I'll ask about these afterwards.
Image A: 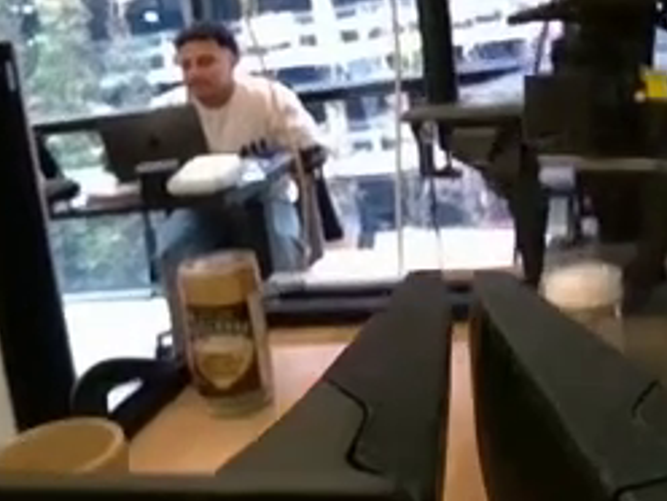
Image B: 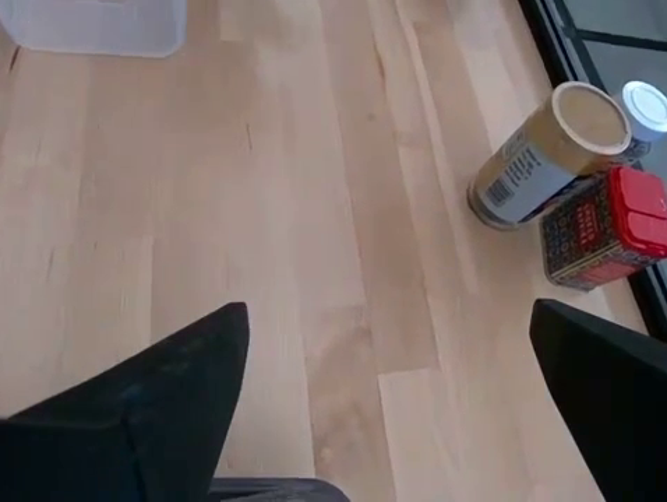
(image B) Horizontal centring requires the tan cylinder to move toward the left.
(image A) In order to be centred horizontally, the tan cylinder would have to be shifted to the right.
